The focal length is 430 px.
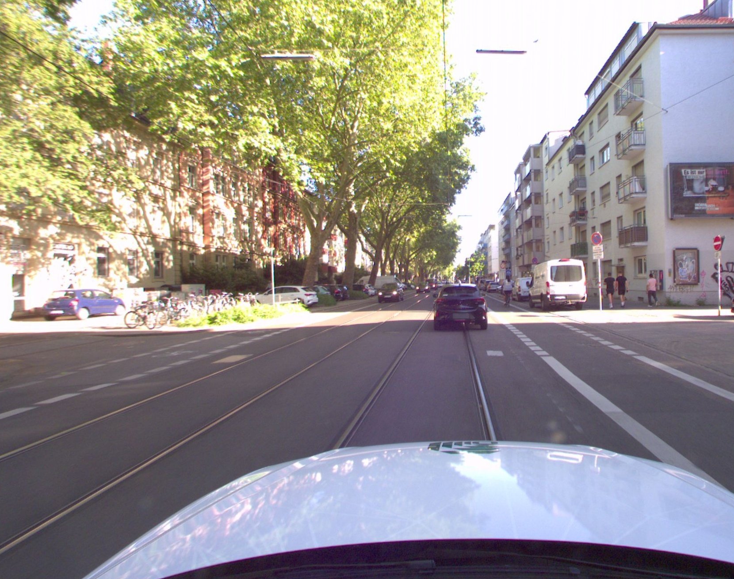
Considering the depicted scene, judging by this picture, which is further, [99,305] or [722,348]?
[99,305]

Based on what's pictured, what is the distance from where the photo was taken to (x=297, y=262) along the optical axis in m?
50.9

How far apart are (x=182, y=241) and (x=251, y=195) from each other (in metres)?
11.9

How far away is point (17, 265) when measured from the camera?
2519cm

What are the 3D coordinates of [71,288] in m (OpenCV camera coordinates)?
(-16.06, -0.10, 28.46)

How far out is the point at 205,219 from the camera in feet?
130

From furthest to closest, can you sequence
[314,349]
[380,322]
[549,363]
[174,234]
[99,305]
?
[174,234], [99,305], [380,322], [314,349], [549,363]

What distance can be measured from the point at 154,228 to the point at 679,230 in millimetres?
34181

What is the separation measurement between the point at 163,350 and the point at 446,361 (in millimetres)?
7894

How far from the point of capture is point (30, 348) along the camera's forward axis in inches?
582

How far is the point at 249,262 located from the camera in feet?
154

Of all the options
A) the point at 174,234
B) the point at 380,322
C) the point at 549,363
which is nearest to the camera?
the point at 549,363

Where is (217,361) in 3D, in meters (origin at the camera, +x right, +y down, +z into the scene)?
(-2.92, 1.46, 9.80)

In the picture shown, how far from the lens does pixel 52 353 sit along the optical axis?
13.9 meters

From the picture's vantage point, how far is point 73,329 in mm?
19736

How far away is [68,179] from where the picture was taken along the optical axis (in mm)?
21763

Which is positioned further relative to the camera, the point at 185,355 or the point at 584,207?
the point at 584,207

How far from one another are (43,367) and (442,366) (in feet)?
29.7

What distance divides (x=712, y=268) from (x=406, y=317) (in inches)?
627

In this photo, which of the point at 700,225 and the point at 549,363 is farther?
the point at 700,225

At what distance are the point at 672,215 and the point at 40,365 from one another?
24133 millimetres

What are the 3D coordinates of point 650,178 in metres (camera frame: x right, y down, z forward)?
(15.54, -6.02, 20.70)

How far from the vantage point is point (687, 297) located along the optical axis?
19.0m
